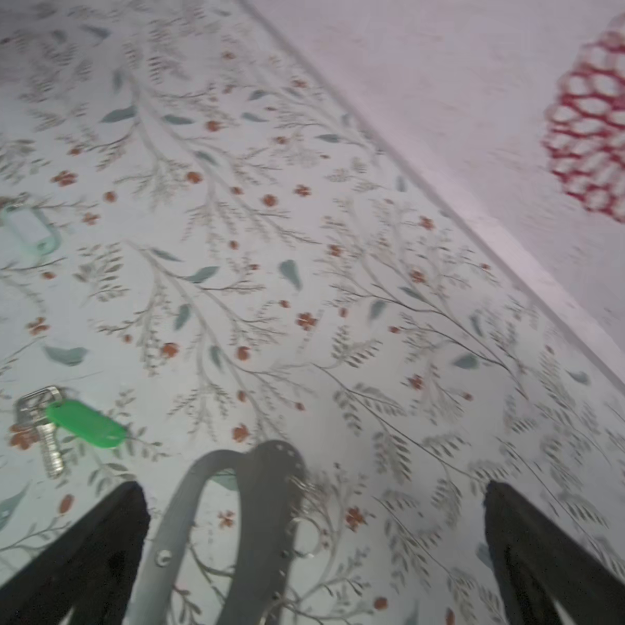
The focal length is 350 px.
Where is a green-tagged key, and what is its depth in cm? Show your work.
Location: (72, 415)
Edges: (52, 403), (121, 442)
Span in the image = √((121 − 52)² + (442 − 403)²) = 79 px
Physical span ≈ 5.0 cm
Depth = focal length × physical span / span in the image = 350 × 5.0 / 79 = 22.2 cm
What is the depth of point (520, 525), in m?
0.079
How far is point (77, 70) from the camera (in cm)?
35.8
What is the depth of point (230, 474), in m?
0.236
